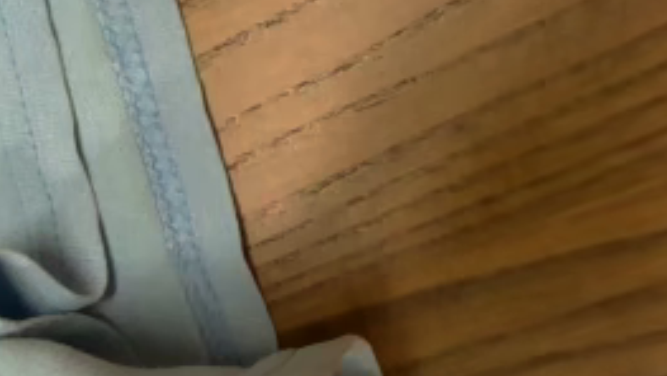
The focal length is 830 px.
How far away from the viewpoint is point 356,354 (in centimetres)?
14.6

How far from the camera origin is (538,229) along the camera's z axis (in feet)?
0.495

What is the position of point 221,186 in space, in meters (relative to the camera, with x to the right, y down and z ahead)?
(-0.021, 0.000, 0.154)

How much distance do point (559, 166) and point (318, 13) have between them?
0.162 ft

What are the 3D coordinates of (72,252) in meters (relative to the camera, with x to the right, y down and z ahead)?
(-0.052, 0.013, 0.157)

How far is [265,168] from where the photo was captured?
0.502 feet

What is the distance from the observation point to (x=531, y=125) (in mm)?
149

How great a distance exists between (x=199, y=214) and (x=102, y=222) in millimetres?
20

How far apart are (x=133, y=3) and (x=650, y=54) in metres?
0.090

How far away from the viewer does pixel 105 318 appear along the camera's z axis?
0.159m

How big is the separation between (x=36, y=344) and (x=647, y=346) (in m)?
0.114

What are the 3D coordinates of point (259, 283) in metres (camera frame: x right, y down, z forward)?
(-0.014, 0.018, 0.156)

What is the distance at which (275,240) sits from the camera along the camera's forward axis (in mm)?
155

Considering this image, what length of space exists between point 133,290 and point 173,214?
0.69 inches

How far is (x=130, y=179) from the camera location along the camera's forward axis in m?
0.155

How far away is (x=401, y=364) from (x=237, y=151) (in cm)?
5.0

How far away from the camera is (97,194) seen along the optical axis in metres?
0.156

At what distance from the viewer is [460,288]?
0.153 m
